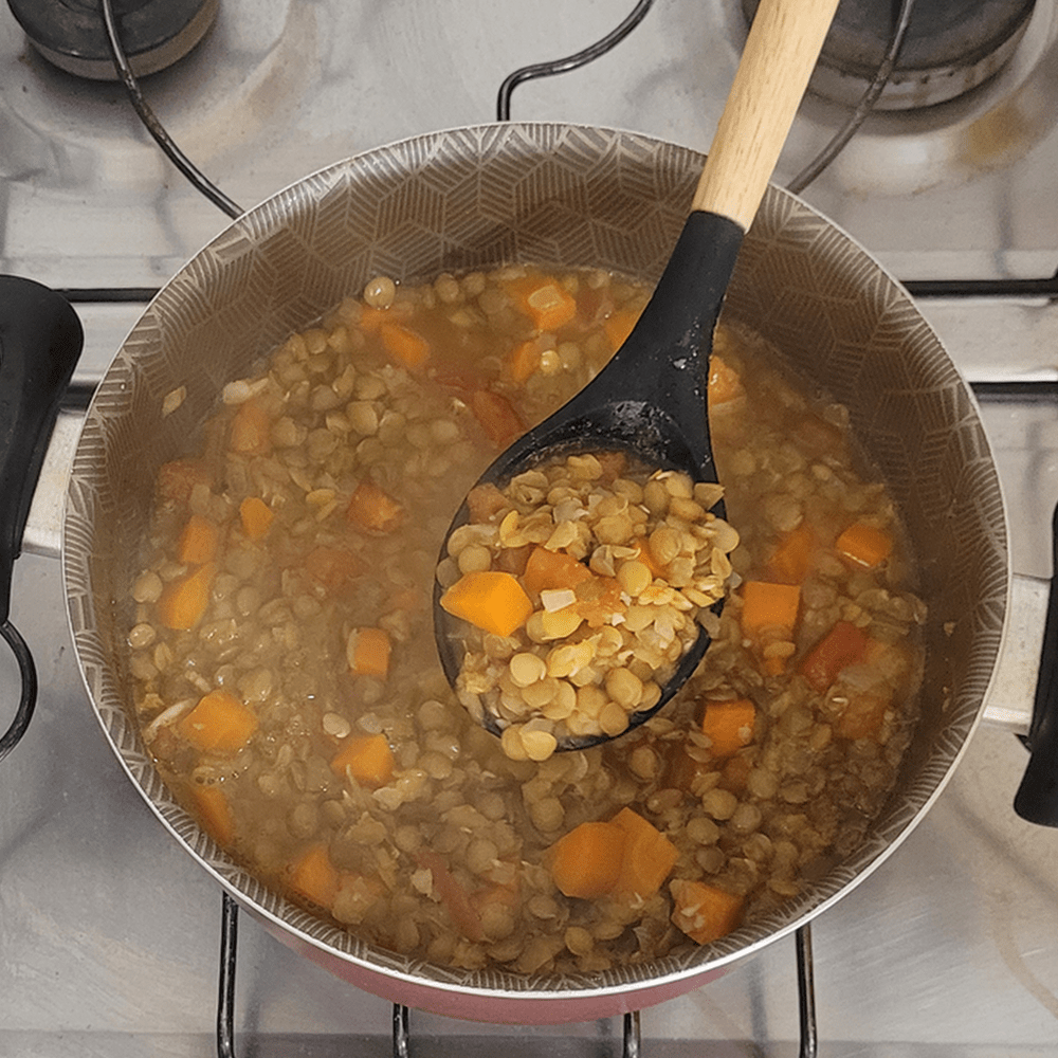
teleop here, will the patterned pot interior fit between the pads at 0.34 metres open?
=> yes
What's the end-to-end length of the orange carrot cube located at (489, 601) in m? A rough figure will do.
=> Roughly 0.02 metres.
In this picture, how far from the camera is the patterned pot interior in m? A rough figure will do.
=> 0.45 metres, roughly.
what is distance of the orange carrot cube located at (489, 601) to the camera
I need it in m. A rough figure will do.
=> That's 0.38 metres.
